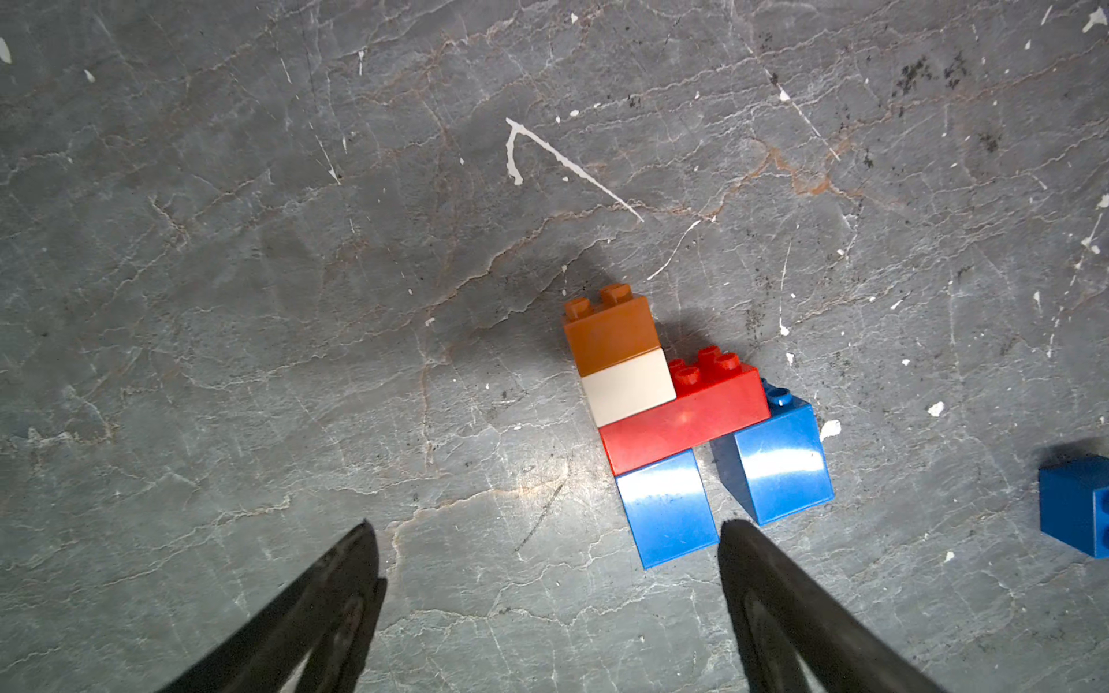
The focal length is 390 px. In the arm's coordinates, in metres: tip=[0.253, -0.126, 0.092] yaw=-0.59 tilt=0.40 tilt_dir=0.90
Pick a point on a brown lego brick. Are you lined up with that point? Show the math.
Brown lego brick: pixel (610, 328)
Spot straight below the gripper: (547, 439)
Offset right in the picture ≈ 0.021 m
Offset up in the picture ≈ 0.049 m
Picture right, in the arm's axes = (cos(yaw), sin(yaw)) = (cos(-0.59), sin(-0.59)) = (0.831, -0.556)
Picture up, in the arm's axes = (-sin(yaw), cos(yaw)) = (0.556, 0.831)
Move = offset right × picture right + offset up × picture up = 0.021 × (0.831, -0.556) + 0.049 × (0.556, 0.831) = (0.045, 0.029) m
Goal = tip + move = (0.253, -0.126) + (0.045, 0.029) = (0.298, -0.097) m
Distance to move = √(0.045² + 0.029²) = 0.054 m
Lined up (within 0.02 m)? 0.054 ≥ 0.02, so no
